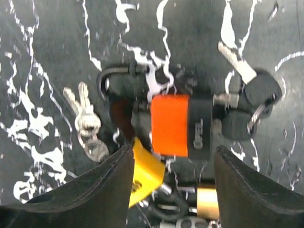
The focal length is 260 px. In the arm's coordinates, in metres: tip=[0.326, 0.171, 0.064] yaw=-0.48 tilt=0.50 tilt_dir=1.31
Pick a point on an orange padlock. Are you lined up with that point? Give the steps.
Orange padlock: pixel (171, 125)
Going straight down, the gripper lands at: (178, 131)
Offset right in the picture ≈ -0.005 m
Offset up in the picture ≈ 0.003 m
Picture right, in the arm's axes = (cos(yaw), sin(yaw)) = (cos(-0.48), sin(-0.48)) = (0.887, -0.462)
Picture up, in the arm's axes = (-sin(yaw), cos(yaw)) = (0.462, 0.887)
Move = offset right × picture right + offset up × picture up = -0.005 × (0.887, -0.462) + 0.003 × (0.462, 0.887) = (-0.003, 0.005) m
Goal = tip + move = (0.326, 0.171) + (-0.003, 0.005) = (0.323, 0.176) m
Length of the move = √((-0.003)² + 0.005²) = 0.006 m
Lined up (within 0.02 m)? 0.006 < 0.02, so yes
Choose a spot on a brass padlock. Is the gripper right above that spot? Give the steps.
Brass padlock: pixel (206, 199)
Going straight down, the gripper lands at: (178, 131)
Offset right in the picture ≈ 0.022 m
Offset up in the picture ≈ -0.064 m
Picture right, in the arm's axes = (cos(yaw), sin(yaw)) = (cos(-0.48), sin(-0.48)) = (0.887, -0.462)
Picture up, in the arm's axes = (-sin(yaw), cos(yaw)) = (0.462, 0.887)
Move = offset right × picture right + offset up × picture up = 0.022 × (0.887, -0.462) + (-0.064) × (0.462, 0.887) = (-0.010, -0.067) m
Goal = tip + move = (0.326, 0.171) + (-0.010, -0.067) = (0.316, 0.104) m
Length of the move = √((-0.010)² + (-0.067)²) = 0.068 m
Lined up (within 0.02 m)? 0.068 ≥ 0.02, so no
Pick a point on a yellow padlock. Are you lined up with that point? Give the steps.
Yellow padlock: pixel (146, 176)
Going straight down, the gripper lands at: (178, 131)
Offset right in the picture ≈ -0.021 m
Offset up in the picture ≈ -0.035 m
Picture right, in the arm's axes = (cos(yaw), sin(yaw)) = (cos(-0.48), sin(-0.48)) = (0.887, -0.462)
Picture up, in the arm's axes = (-sin(yaw), cos(yaw)) = (0.462, 0.887)
Move = offset right × picture right + offset up × picture up = -0.021 × (0.887, -0.462) + (-0.035) × (0.462, 0.887) = (-0.035, -0.021) m
Goal = tip + move = (0.326, 0.171) + (-0.035, -0.021) = (0.291, 0.150) m
Length of the move = √((-0.035)² + (-0.021)²) = 0.041 m
Lined up (within 0.02 m)? 0.041 ≥ 0.02, so no
